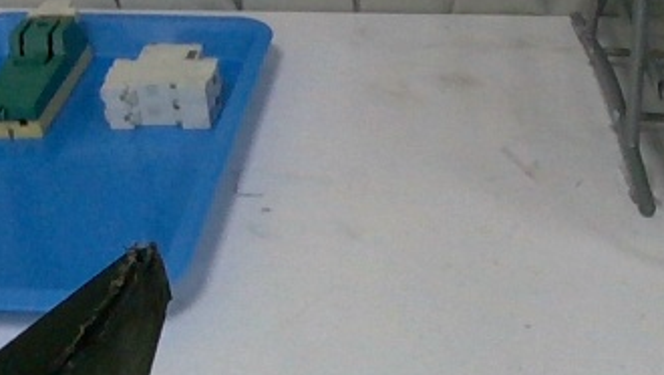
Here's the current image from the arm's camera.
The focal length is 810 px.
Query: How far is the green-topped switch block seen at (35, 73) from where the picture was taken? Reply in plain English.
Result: Measured from the camera, the green-topped switch block seen at (35, 73) is 0.597 m away.
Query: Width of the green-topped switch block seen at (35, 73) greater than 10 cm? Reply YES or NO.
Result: NO.
